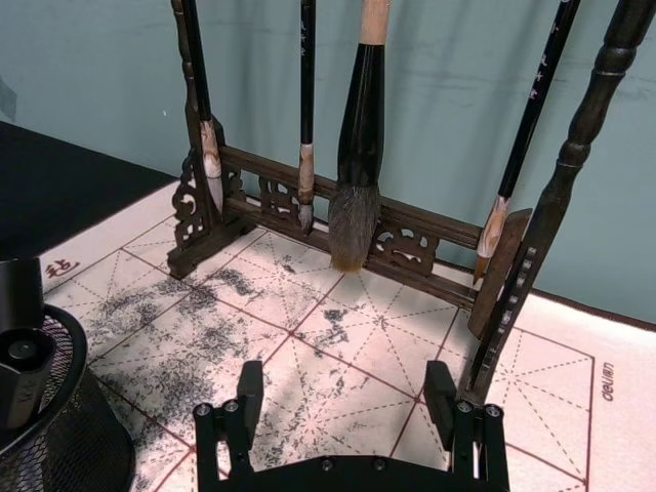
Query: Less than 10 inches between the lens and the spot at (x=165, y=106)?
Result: No
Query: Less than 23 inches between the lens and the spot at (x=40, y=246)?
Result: Yes
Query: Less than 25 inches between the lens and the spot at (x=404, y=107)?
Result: Yes
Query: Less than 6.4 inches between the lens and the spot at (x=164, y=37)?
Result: No
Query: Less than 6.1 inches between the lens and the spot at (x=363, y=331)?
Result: No
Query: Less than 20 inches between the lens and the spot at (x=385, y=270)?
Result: Yes
